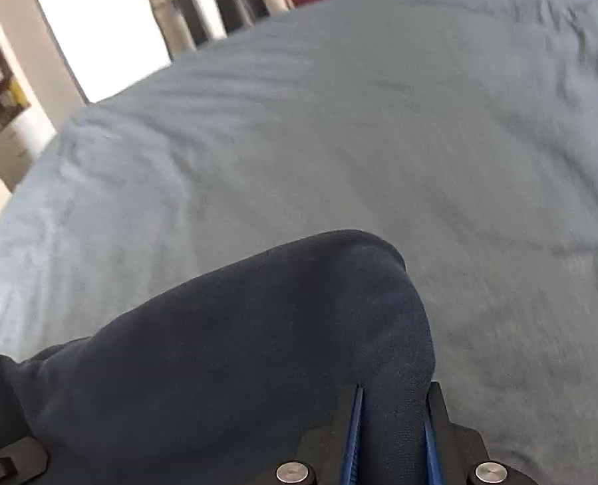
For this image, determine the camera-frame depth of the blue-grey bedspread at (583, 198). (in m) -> About 0.280 m.
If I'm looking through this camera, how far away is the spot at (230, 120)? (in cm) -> About 64.0 cm.
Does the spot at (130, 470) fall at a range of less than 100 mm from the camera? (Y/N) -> N
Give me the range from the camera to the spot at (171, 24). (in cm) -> Close to 146.5 cm.
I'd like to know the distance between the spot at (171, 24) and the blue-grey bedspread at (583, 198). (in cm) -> Straight line: 165.4 cm.
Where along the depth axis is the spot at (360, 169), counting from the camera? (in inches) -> Its depth is about 16.2 in.
